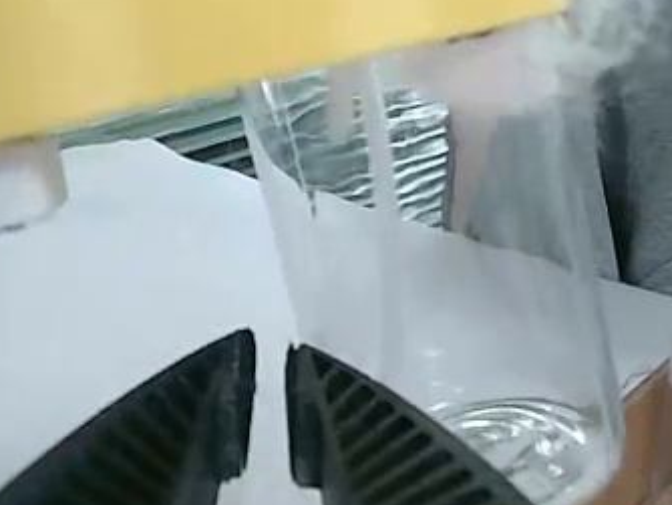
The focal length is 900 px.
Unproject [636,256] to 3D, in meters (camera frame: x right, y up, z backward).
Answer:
(0.173, -0.002, -0.527)

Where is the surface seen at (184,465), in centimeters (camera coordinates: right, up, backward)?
(-1.7, -2.5, -10.5)

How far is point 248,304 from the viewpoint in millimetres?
481

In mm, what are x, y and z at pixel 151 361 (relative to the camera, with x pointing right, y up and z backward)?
(-87, -51, -431)

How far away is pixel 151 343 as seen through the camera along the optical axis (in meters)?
0.45

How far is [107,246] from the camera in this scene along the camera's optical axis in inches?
21.48

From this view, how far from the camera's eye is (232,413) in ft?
0.40

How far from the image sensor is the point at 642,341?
1.511 ft

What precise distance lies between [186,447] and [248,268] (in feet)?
1.36

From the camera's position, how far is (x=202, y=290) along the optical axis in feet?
1.62

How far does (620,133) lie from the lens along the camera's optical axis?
0.53 meters

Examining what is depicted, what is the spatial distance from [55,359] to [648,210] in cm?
32.9

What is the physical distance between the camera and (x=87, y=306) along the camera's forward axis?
479mm

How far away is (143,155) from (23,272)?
205mm

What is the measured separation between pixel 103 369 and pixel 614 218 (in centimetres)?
30.6

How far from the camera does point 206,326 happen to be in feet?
1.51
